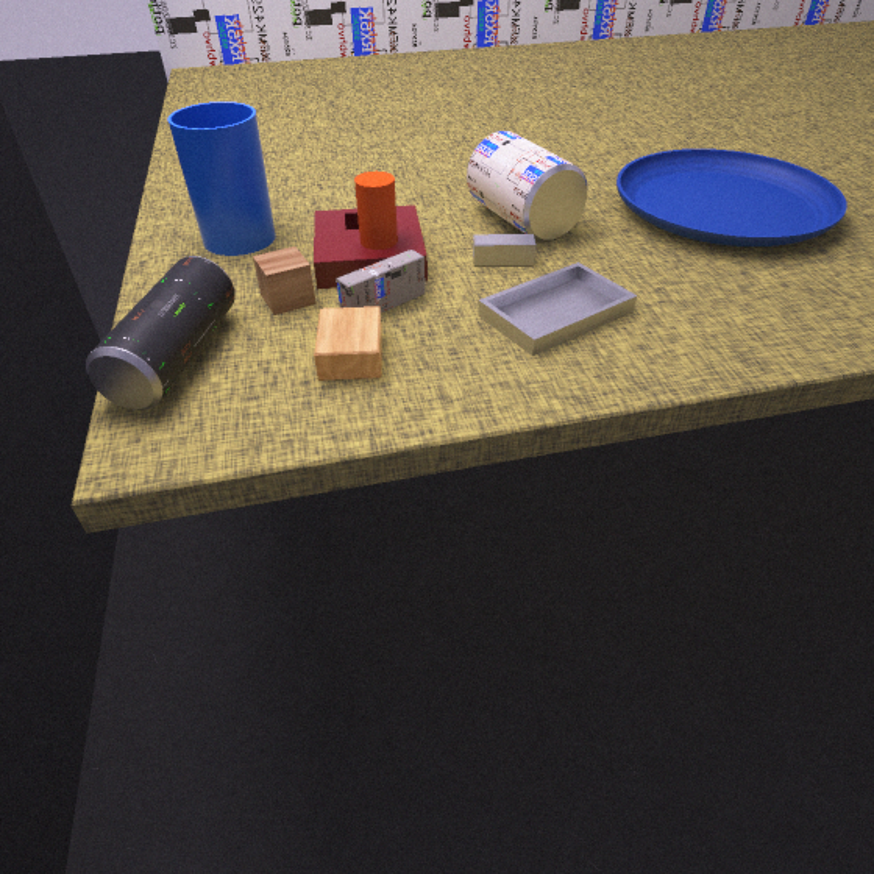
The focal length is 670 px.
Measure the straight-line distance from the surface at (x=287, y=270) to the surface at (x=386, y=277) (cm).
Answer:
7.9cm
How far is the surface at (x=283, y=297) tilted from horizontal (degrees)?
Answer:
90°
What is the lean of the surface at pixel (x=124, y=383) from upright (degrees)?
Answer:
0°
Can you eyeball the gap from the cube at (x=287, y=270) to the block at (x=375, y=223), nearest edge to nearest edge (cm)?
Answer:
1.0cm
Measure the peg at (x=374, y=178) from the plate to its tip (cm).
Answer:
5.6cm
